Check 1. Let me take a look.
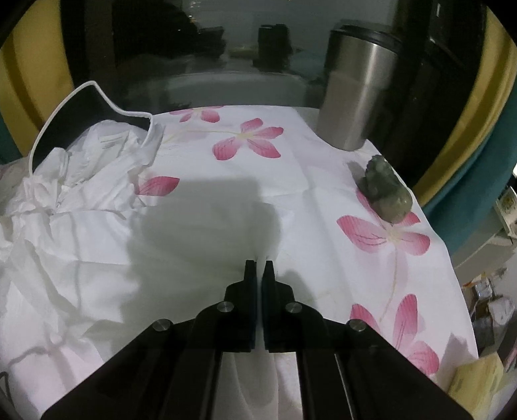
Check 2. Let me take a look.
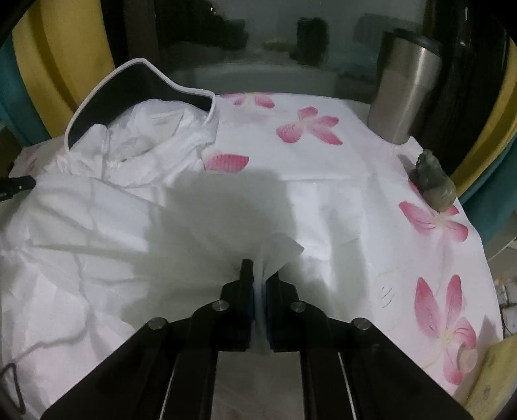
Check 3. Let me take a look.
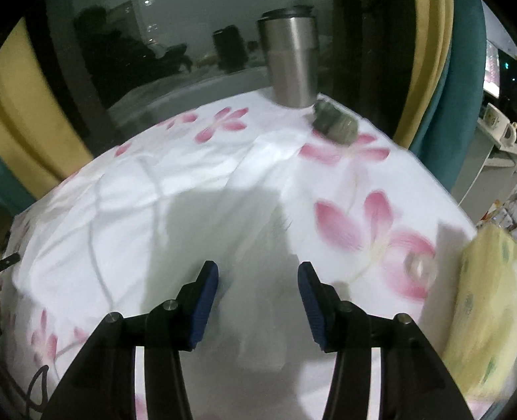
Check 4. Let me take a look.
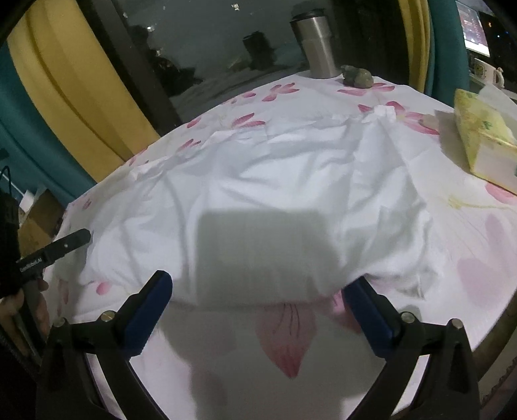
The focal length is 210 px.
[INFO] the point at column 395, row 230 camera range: 97 millimeters
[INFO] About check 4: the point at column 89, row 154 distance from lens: 411 millimeters
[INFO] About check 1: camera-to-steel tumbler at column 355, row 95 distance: 187 millimeters
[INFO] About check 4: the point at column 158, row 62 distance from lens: 424 millimeters
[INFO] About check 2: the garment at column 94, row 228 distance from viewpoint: 109 millimeters
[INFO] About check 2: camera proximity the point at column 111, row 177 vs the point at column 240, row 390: the point at column 240, row 390
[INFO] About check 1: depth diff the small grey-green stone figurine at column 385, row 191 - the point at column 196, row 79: -257 millimeters
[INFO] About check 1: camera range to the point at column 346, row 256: 143 millimeters
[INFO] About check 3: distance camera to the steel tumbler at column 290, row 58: 224 millimeters
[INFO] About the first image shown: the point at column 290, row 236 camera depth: 153 millimeters
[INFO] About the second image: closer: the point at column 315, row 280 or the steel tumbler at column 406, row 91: the point at column 315, row 280
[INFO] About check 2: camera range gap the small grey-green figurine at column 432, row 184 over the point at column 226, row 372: 70 millimeters
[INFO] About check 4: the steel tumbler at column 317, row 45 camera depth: 306 millimeters
